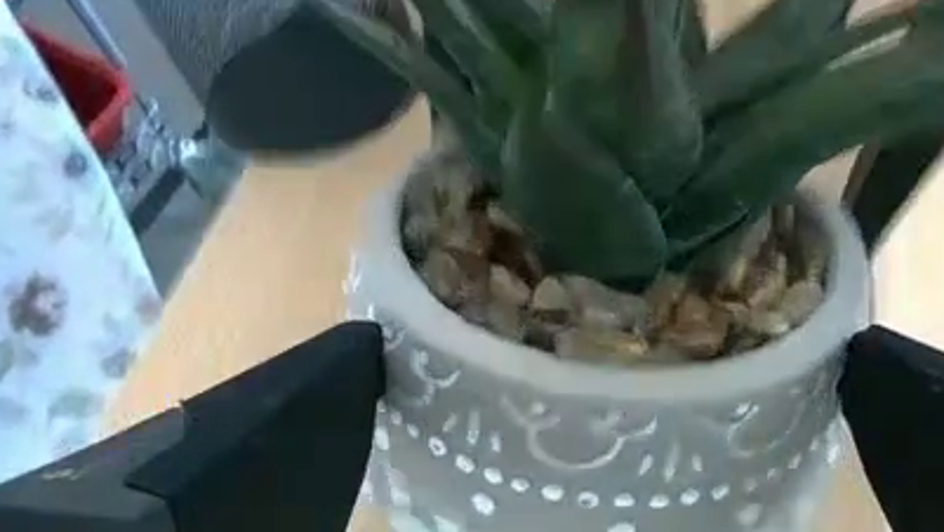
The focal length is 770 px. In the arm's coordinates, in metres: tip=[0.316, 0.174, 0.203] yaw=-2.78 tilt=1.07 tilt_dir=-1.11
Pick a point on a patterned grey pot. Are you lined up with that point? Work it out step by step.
Patterned grey pot: pixel (610, 427)
Going straight down, the gripper lands at: (618, 354)
Offset right in the picture: about -0.001 m
Offset up in the picture: about -0.017 m
Picture right, in the arm's axes = (cos(yaw), sin(yaw)) = (cos(-2.78), sin(-2.78)) = (-0.935, -0.354)
Picture up, in the arm's axes = (-sin(yaw), cos(yaw)) = (0.354, -0.935)
Move = offset right * picture right + offset up * picture up = -0.001 * (-0.935, -0.354) + (-0.017) * (0.354, -0.935) = (-0.005, 0.016) m
Goal = tip + move = (0.316, 0.174) + (-0.005, 0.016) = (0.311, 0.190) m
Distance to move = sqrt((-0.005)^2 + 0.016^2) = 0.017 m
Lined up (within 0.02 m)? 0.017 < 0.02, so yes
